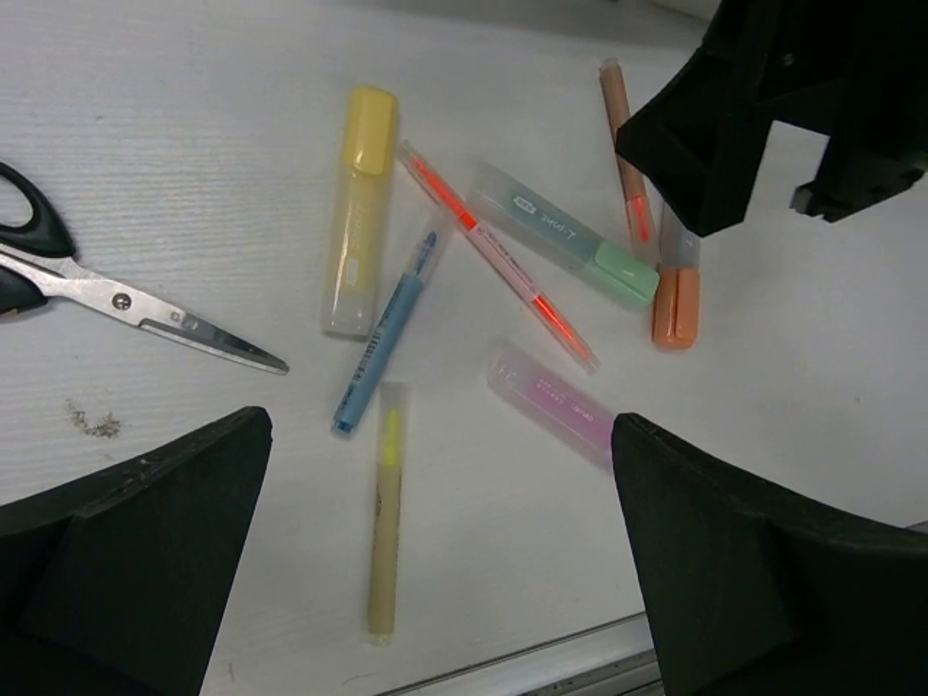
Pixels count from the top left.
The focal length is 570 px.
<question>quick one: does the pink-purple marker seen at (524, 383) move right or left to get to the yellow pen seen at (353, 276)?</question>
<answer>left</answer>
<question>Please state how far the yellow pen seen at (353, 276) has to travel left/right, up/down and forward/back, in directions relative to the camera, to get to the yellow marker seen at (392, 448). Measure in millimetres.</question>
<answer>right: 17, then down: 79, then forward: 9</answer>
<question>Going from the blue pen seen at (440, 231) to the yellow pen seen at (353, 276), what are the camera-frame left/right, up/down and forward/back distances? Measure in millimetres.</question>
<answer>left: 38, then down: 26, then back: 28</answer>
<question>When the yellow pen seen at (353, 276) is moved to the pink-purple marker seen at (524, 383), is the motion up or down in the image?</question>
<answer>down</answer>
